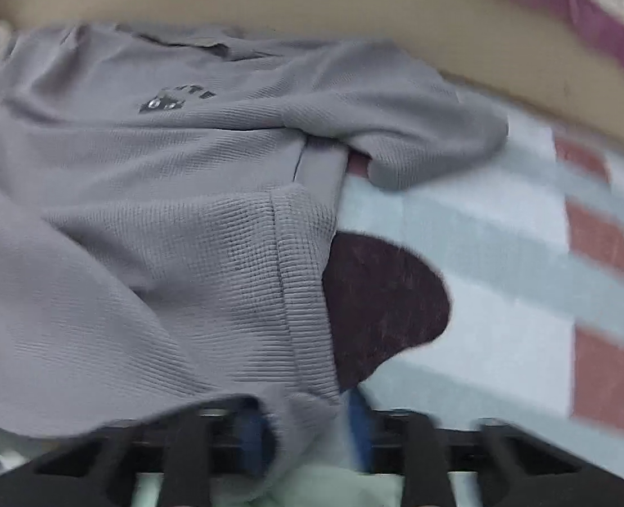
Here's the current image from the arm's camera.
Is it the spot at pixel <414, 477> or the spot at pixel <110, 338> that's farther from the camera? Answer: spot at pixel <110, 338>
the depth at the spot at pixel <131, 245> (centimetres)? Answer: 18.1
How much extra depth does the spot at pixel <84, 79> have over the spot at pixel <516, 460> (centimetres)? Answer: 28.9
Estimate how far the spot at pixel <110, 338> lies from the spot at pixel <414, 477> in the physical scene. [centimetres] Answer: 13.9
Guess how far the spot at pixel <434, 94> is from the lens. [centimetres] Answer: 31.0
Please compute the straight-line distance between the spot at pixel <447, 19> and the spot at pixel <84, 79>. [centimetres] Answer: 38.5
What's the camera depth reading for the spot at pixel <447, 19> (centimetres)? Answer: 38.1
